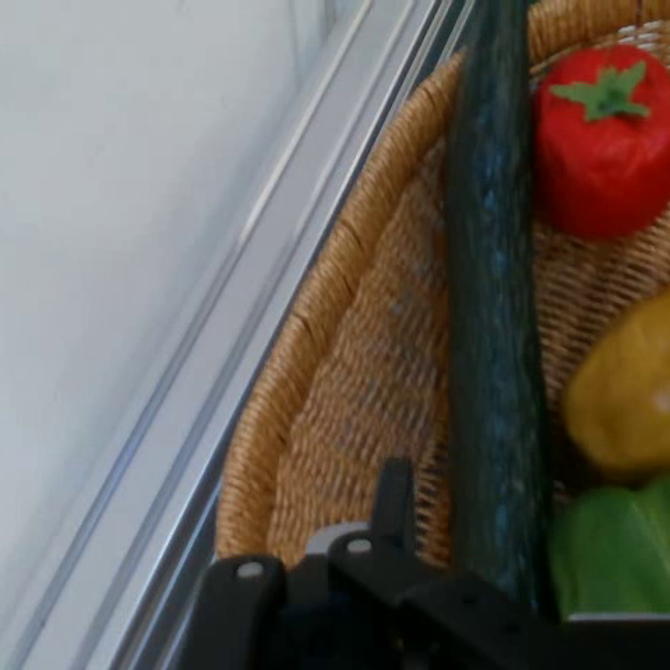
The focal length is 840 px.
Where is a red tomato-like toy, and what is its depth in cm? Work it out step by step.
Location: (609, 112)
Edges: (609, 48), (609, 236)
Apparent size = 236 - 48 = 188 px
True size ~ 7.8 cm
Depth = focal length * true size / apparent size = 840 * 7.8 / 188 = 34.9 cm
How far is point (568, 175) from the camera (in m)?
0.332
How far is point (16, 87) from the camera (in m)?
0.379
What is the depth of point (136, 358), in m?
0.477
